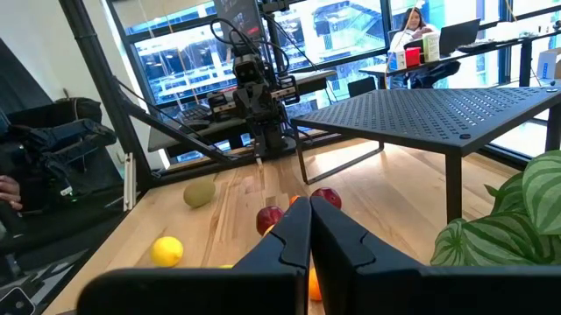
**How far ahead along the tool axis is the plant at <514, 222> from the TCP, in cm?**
Approximately 7.4 cm.

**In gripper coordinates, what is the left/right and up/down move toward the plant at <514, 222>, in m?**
You'd move 0.150 m right and 0.057 m down.

